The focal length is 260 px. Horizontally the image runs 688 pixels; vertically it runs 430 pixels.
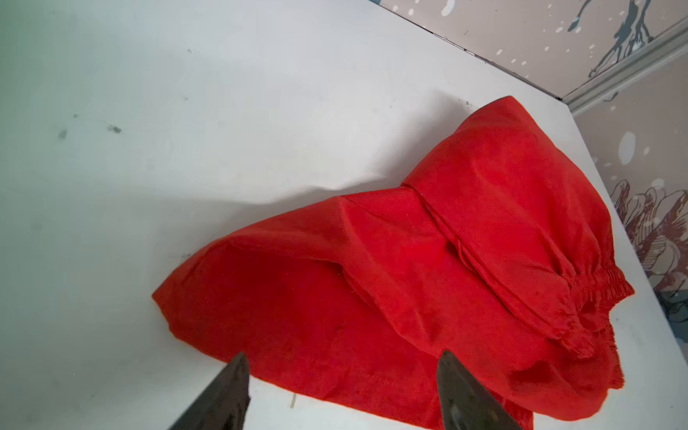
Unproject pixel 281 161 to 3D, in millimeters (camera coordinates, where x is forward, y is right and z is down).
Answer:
(213, -51, -41)

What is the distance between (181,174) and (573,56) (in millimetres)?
756

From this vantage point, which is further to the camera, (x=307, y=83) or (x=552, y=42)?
(x=552, y=42)

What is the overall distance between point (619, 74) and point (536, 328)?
662mm

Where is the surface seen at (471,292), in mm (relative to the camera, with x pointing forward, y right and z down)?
(238, 114, 65)

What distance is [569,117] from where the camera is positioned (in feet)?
1.934

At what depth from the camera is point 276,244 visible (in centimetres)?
16.5

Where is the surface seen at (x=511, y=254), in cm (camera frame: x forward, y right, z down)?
(25.6, 16.2, 3.6)

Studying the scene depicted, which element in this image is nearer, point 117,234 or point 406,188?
point 117,234

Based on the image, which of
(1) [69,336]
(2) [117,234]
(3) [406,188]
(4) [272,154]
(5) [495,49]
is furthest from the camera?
(5) [495,49]

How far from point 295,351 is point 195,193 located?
11.6cm

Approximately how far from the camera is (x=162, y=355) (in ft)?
0.462

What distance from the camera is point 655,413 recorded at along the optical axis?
34.8 cm

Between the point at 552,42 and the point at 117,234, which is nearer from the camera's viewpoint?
the point at 117,234

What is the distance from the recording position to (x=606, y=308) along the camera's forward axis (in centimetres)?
30.5

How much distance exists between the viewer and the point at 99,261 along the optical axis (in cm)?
14.1

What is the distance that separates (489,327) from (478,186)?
119 millimetres

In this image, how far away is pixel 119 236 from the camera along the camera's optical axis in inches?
5.85

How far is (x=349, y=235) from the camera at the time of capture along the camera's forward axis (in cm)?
18.4

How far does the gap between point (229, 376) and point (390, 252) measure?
14.9cm

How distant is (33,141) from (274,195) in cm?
13.4

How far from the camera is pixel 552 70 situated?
0.577m

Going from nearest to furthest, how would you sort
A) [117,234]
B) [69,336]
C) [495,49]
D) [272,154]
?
[69,336] < [117,234] < [272,154] < [495,49]
